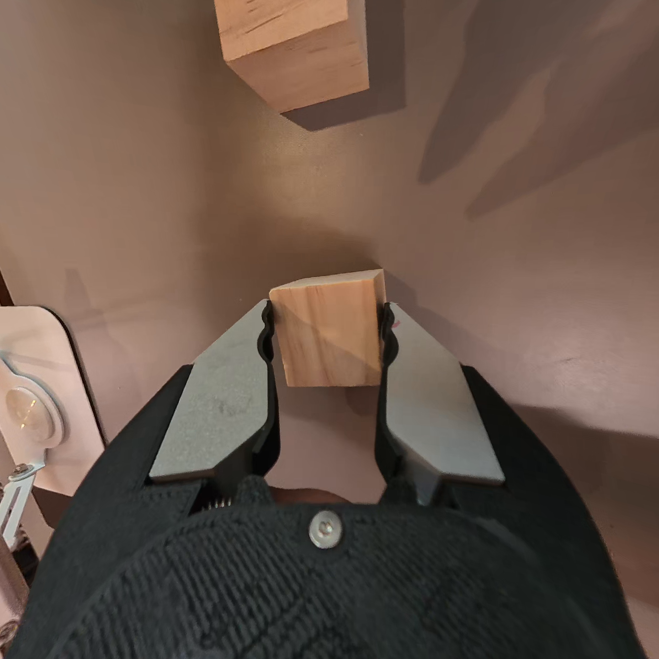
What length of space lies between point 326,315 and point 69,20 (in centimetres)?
25.1

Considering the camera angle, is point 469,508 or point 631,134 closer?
point 469,508

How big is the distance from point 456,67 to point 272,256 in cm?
13.2

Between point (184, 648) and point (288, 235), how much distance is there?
0.567 feet

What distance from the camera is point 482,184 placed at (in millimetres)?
143

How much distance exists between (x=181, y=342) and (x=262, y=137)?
158 millimetres

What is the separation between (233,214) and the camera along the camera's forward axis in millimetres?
185

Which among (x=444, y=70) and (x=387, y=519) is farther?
(x=444, y=70)

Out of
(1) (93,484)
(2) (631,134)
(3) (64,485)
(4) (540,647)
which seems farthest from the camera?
(3) (64,485)

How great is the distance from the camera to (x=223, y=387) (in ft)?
0.273

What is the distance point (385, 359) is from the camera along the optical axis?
0.377 ft

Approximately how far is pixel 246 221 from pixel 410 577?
0.188m

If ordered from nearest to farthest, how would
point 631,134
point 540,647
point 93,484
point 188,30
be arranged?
point 540,647, point 93,484, point 631,134, point 188,30

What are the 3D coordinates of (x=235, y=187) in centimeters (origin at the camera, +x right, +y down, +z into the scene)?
(-5.9, -8.9, 17.9)

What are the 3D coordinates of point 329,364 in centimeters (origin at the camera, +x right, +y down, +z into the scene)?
(0.0, 1.7, 13.7)

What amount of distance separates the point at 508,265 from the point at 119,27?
26.5 cm

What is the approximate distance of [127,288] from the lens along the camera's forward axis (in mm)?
228

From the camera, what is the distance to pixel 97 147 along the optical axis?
7.83 inches

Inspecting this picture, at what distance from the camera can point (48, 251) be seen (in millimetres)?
241

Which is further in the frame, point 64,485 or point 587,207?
point 64,485

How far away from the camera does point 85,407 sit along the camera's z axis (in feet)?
0.922

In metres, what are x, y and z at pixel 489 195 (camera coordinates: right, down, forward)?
(0.080, -0.067, 0.143)

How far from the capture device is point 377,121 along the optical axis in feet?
0.485
